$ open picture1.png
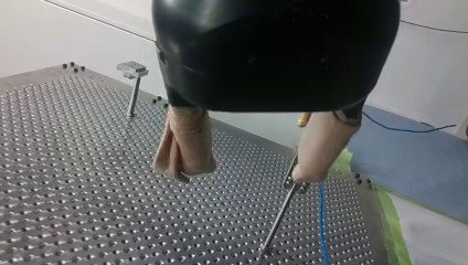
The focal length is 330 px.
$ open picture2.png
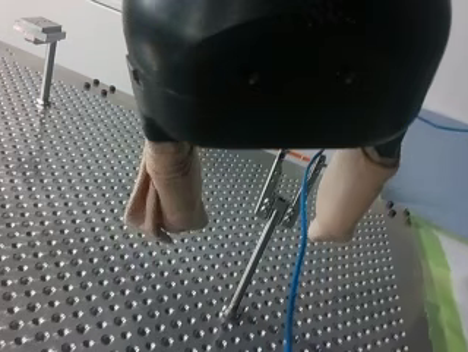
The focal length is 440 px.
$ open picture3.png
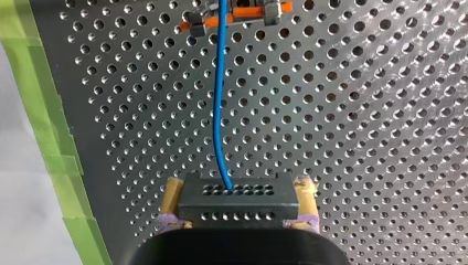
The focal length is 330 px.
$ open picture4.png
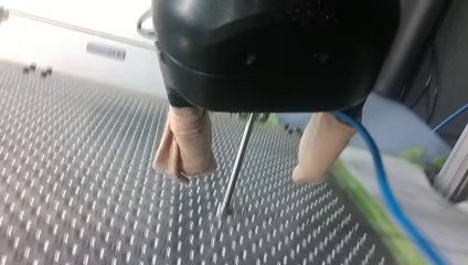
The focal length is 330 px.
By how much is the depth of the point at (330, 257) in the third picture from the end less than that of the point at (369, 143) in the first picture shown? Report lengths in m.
0.507 m
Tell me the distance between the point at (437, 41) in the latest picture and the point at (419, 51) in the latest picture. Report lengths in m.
approx. 0.063 m
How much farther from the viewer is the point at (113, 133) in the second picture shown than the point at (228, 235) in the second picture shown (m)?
approx. 0.122 m
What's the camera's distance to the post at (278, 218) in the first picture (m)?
approx. 0.451 m
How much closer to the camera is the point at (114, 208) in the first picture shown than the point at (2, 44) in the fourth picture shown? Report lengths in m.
0.551 m
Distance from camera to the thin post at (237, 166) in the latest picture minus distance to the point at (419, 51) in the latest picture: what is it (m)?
approx. -0.808 m
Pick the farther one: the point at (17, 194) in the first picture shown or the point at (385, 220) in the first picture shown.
the point at (385, 220) in the first picture shown
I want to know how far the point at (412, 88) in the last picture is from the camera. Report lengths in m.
approx. 1.181 m
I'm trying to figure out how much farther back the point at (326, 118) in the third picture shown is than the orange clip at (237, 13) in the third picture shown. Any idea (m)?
approx. 0.193 m
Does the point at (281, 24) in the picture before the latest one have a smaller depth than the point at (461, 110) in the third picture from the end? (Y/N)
Y
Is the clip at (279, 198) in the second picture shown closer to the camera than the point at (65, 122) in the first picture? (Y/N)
Y
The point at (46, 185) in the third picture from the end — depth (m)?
approx. 0.460 m
